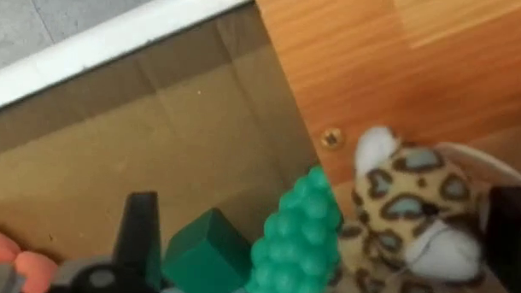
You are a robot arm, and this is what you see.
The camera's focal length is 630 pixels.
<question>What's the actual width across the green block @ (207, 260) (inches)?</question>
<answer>About 1.5 inches.</answer>
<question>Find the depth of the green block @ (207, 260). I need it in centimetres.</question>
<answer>About 28.6 centimetres.</answer>
